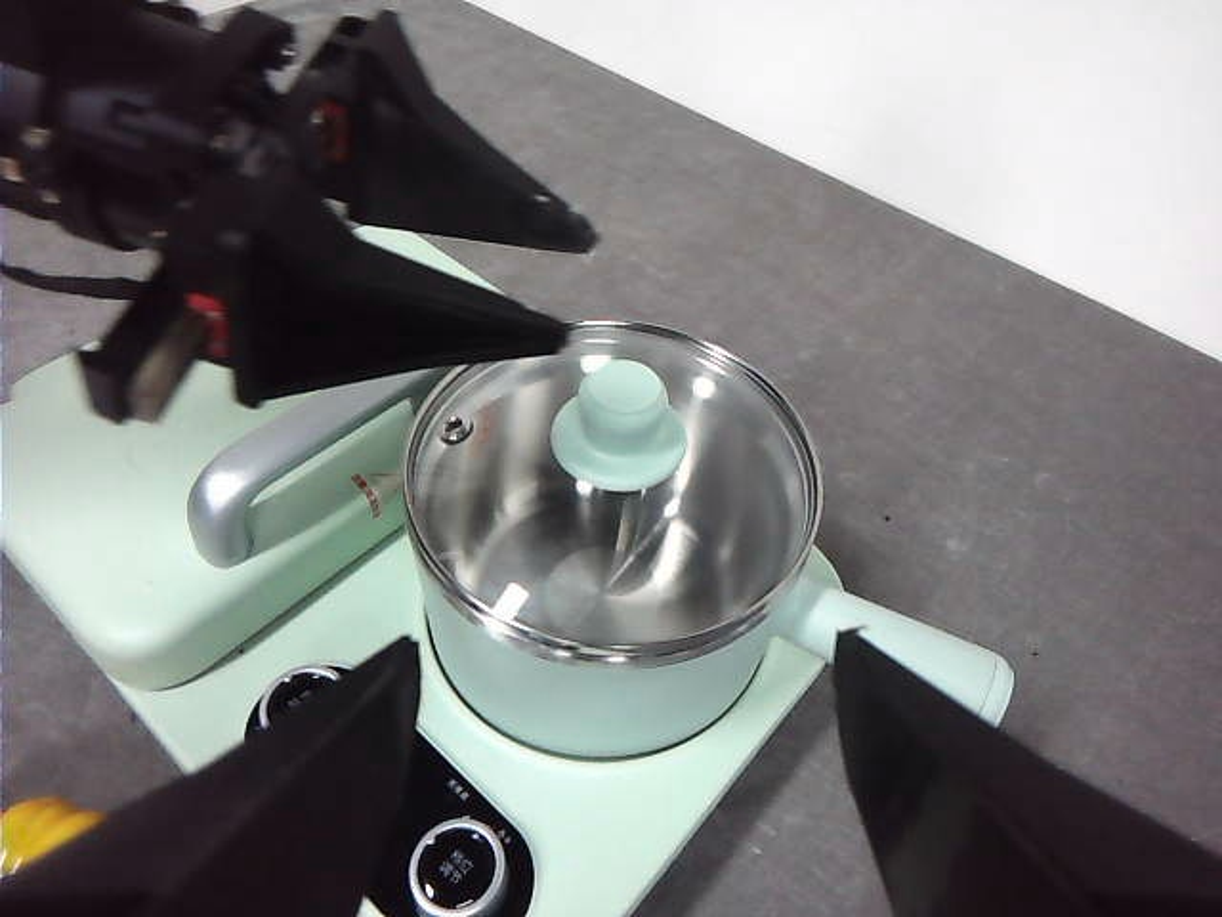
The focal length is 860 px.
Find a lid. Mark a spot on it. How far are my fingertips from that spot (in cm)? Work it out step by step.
Where the fingertips would meet: pixel (633, 662), depth ≈ 12.3 cm
Lid: pixel (659, 524), depth ≈ 37.1 cm
Ahead = object depth − fingertip depth = 37.1 − 12.3 = 24.8 cm
Right of the fingertips ≈ 1.3 cm
Down from the fingertips ≈ 0.0 cm
Distance = √(ahead² + right² + down²) = √(24.8² + 1.3² + 0.0²) = 24.8 cm
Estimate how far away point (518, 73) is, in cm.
81.9
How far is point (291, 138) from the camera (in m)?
0.221
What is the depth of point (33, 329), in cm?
54.9
